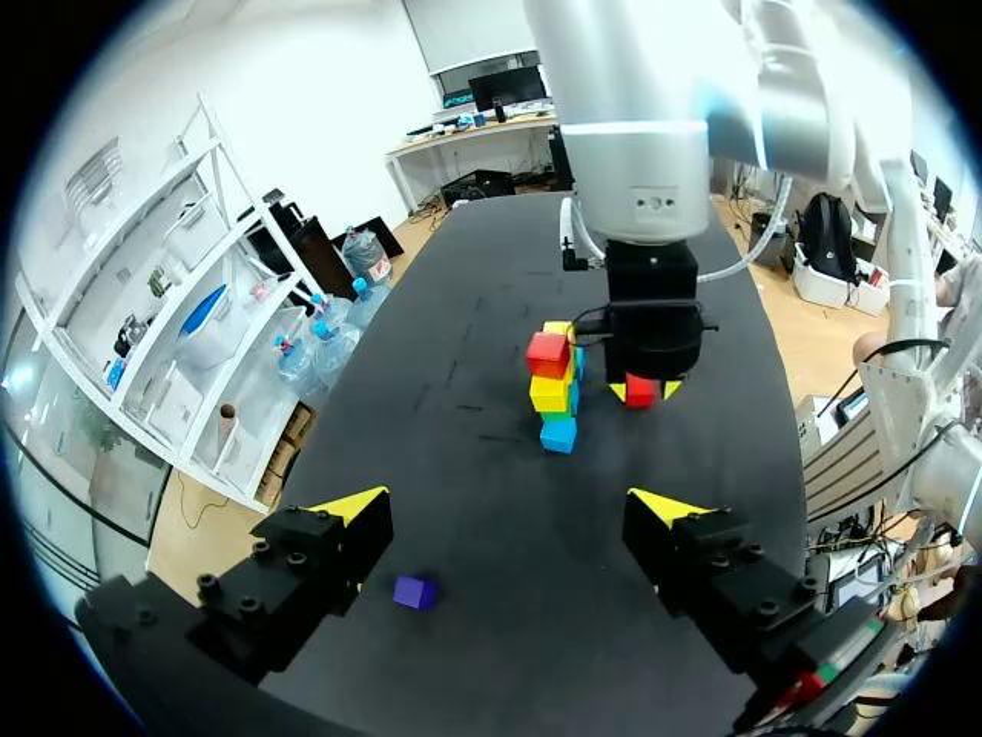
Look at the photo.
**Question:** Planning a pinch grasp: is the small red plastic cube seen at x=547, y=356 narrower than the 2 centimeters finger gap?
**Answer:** No

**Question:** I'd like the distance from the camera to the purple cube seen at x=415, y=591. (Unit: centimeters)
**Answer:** The camera is 25.3 centimeters from the purple cube seen at x=415, y=591.

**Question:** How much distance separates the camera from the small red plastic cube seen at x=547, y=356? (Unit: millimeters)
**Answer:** Roughly 271 millimeters.

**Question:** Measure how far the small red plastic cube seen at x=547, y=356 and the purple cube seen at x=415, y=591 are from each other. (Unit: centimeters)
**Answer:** Looks like 25.7 centimeters.

